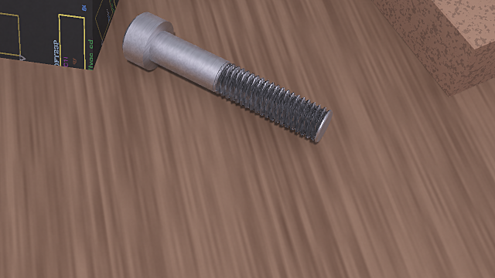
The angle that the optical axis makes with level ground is 60°.
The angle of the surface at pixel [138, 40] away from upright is 50°.
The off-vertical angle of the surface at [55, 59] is 36°.
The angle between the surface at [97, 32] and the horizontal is 90°.
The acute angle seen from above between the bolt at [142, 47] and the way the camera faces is 60°.
